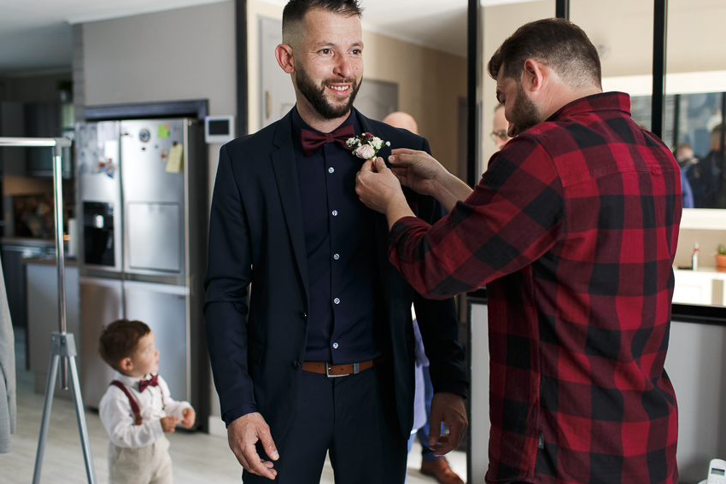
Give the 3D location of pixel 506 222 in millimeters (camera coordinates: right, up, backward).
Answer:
(229, 32, -1053)

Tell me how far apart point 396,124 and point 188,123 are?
1.39 m

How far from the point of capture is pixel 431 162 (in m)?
1.40

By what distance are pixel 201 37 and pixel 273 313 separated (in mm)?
3127

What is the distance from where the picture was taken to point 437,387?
1485 mm

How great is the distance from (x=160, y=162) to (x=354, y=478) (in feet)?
9.98

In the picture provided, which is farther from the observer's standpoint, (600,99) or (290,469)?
(290,469)

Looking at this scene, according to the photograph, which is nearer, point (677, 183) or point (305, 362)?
point (677, 183)

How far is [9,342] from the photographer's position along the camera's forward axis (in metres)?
2.08

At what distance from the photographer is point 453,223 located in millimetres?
1107

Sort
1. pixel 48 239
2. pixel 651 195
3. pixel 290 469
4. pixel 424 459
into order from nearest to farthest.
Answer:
pixel 651 195 < pixel 290 469 < pixel 424 459 < pixel 48 239

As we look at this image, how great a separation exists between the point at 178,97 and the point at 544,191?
3547mm

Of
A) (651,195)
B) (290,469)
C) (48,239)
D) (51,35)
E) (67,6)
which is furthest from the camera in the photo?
(48,239)

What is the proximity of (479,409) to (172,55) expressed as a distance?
3.03m

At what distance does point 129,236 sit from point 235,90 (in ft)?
3.82

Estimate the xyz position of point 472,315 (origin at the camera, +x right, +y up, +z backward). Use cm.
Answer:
(39, -26, -232)

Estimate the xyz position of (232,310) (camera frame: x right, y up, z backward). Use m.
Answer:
(-0.28, -0.14, -1.39)

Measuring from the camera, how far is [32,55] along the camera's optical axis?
20.8 ft

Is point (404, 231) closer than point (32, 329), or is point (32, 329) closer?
point (404, 231)

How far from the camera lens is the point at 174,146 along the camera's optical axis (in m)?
3.93

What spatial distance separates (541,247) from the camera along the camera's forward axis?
3.50ft

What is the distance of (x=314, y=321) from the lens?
1.39 meters

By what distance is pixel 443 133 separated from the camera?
6.03 meters
